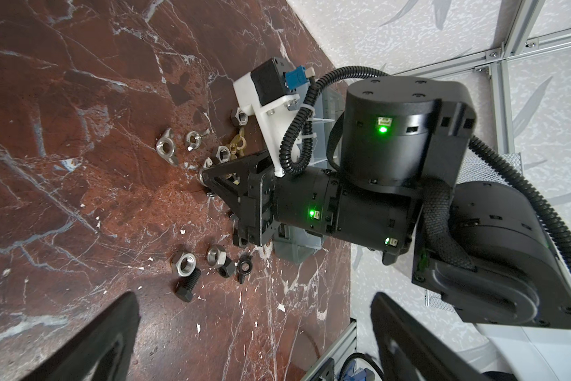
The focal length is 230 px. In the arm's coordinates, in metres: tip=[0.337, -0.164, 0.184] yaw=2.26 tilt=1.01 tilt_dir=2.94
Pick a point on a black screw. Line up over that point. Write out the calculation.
Black screw: at (184, 290)
Spot straight below the gripper: (99, 250)
Offset right in the picture ~ 0.077 m
Offset up in the picture ~ -0.050 m
Picture right, in the arm's axes = (cos(yaw), sin(yaw)) = (cos(2.26), sin(2.26)) = (-0.636, 0.772)
Picture up, in the arm's axes = (-sin(yaw), cos(yaw)) = (-0.772, -0.636)
Move = offset right * picture right + offset up * picture up = 0.077 * (-0.636, 0.772) + (-0.050) * (-0.772, -0.636) = (-0.010, 0.091) m
Target = tip + move = (0.337, -0.164) + (-0.010, 0.091) = (0.327, -0.073) m
Distance to move = sqrt((-0.010)**2 + 0.091**2) = 0.092 m
Lined up to begin with (within 0.02 m)? 0.092 >= 0.02, so no
